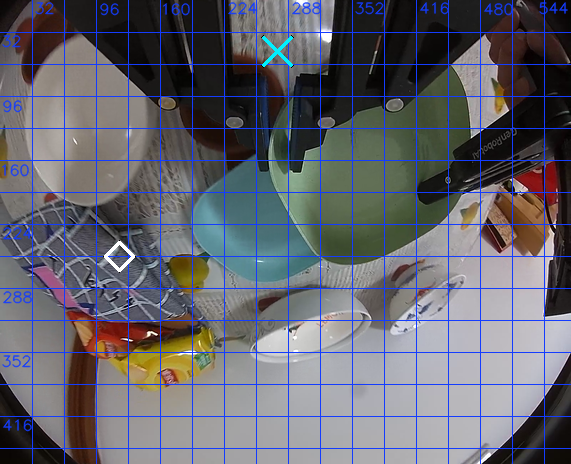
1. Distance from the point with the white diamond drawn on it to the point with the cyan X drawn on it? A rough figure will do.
219 mm
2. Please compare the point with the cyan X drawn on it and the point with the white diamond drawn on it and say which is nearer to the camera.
The point with the cyan X drawn on it
